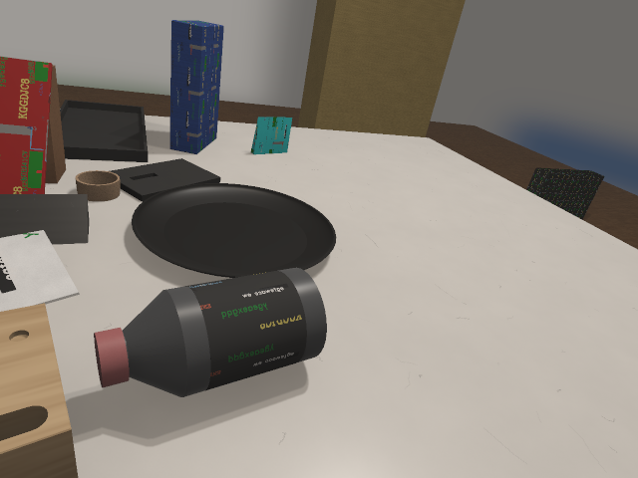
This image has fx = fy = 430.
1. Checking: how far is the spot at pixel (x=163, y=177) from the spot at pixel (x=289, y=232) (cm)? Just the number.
18.2
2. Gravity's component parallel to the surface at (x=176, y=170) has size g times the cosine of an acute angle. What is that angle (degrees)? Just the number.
90
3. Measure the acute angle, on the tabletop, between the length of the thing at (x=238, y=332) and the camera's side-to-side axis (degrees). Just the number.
31
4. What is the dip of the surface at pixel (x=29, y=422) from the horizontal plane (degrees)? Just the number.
90
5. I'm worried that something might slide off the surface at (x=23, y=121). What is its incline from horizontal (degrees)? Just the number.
54
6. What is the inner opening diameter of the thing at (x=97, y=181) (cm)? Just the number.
3.8
